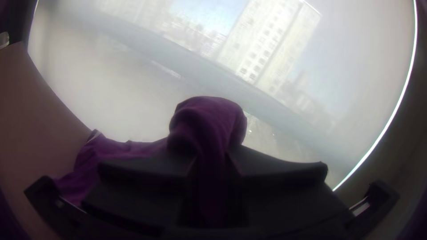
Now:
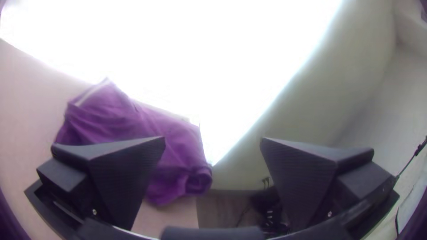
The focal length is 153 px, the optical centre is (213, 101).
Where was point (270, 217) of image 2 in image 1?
out of view
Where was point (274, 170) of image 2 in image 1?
on the gripper
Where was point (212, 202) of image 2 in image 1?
out of view
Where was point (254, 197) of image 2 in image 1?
out of view
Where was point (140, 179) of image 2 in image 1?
on the gripper
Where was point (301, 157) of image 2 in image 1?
on the gripper
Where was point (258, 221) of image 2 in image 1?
out of view
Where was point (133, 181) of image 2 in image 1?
on the gripper
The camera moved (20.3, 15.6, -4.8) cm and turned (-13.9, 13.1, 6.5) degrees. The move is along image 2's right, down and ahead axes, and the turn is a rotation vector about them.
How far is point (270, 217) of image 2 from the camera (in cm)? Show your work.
Same point in image 1: out of view, so can't triangulate
Estimated depth ≈ 98.7 cm
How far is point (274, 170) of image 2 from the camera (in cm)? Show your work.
Same point in image 1: it moves with the camera, so can't triangulate
Estimated depth ≈ 8.3 cm
